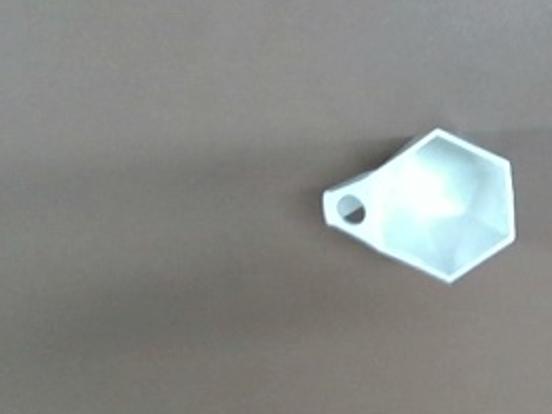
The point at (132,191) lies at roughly 58.4 centimetres from the camera.
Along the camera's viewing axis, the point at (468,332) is 56.1 centimetres out.
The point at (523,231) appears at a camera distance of 54.0 centimetres.
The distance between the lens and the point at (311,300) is 57.7 centimetres.
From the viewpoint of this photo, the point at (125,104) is 57.2 centimetres away.
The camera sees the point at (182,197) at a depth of 57.9 centimetres.
